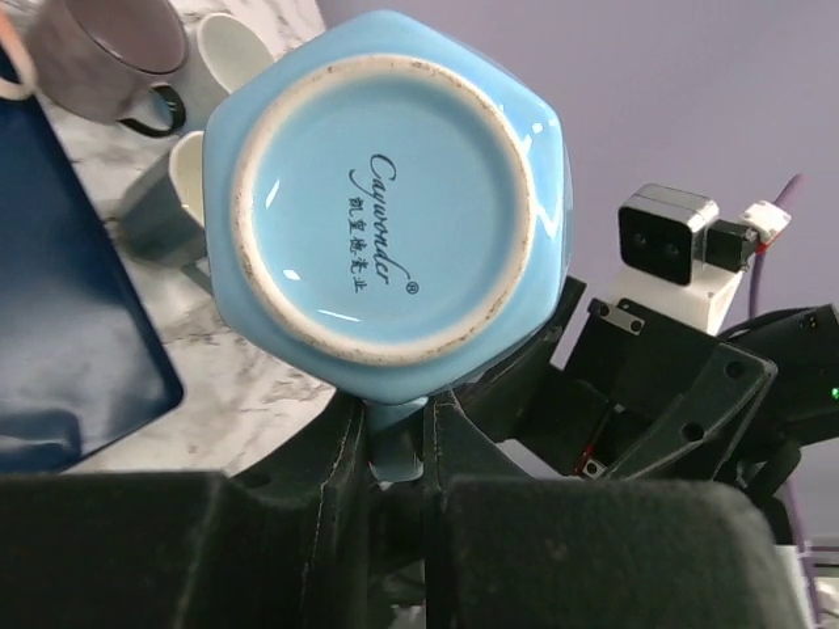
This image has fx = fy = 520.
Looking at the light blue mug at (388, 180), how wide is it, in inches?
Something like 2.3 inches.
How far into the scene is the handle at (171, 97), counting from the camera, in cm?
Its depth is about 39.4 centimetres.
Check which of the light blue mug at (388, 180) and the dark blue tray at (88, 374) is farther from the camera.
Looks like the dark blue tray.
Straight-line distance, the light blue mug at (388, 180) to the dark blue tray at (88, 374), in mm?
Roughly 382 millimetres.
